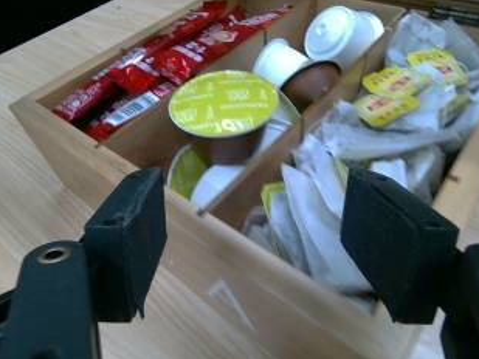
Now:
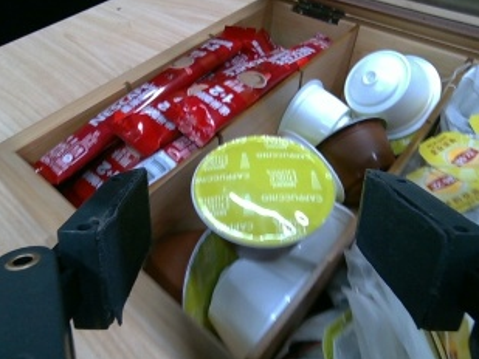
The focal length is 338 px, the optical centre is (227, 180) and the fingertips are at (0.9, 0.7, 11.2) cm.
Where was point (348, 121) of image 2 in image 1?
[304, 66]
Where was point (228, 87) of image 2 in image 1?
[201, 42]
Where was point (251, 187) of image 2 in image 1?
[214, 101]
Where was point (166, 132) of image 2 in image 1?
[153, 78]
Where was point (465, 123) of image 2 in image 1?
[404, 59]
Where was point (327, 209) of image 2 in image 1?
[271, 111]
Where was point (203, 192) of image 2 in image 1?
[177, 108]
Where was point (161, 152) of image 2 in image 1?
[149, 92]
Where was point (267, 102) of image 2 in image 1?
[235, 53]
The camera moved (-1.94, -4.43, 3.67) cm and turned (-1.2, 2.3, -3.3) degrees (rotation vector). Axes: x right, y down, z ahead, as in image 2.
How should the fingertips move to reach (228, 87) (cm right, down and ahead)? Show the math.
Match in image 1: (201, 42)
Lens distortion: small
With the camera's turn undone = (201, 42) rotated by (1.2, -2.3, 3.3) degrees = (195, 31)
Disparity in y = 31 − 87 = -56 px
Pixels from centre = 31 − 180 = -149 px
Depth = (focal length × move down − pixels from centre × move ahead) / disparity = (338 × (-4.43) − (-149) × 3.67) / (-56) = (-1497.34 − (-546.83)) / (-56) = -950.51 / (-56) = 17.0 cm
Right of the camera = (x − centre x) × depth / focal length = (228 − 227) × 17.0 / 338 = 0.1 cm
Down from the camera = (y − centre y) × depth / focal length = (87 − 180) × 17.0 / 338 = -4.7 cm
From the fingertips = (right, down, depth) − fingertips = (0.1, -4.7, 17.0) − (0.9, 0.7, 11.2) = (-0.8, -5.4, 5.8) cm
Between the fingers? no
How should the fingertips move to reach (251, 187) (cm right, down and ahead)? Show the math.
Match in image 1: (214, 101)
Lens distortion: small
With the camera's turn undone = (214, 101) rotated by (1.2, -2.3, 3.3) degrees = (205, 92)
Disparity in y = 92 − 187 = -95 px
Pixels from centre = 92 − 180 = -88 px
Depth = (focal length × move down − pixels from centre × move ahead) / disparity = (338 × (-4.43) − (-88) × 3.67) / (-95) = (-1497.34 − (-322.96)) / (-95) = -1174.38 / (-95) = 12.4 cm
Right of the camera = (x − centre x) × depth / focal length = (251 − 227) × 12.4 / 338 = 0.9 cm
Down from the camera = (y − centre y) × depth / focal length = (187 − 180) × 12.4 / 338 = 0.3 cm
From the fingertips = (right, down, depth) − fingertips = (0.9, 0.3, 12.4) − (0.9, 0.7, 11.2) = (0.0, -0.4, 1.2) cm
Between the fingers? maybe
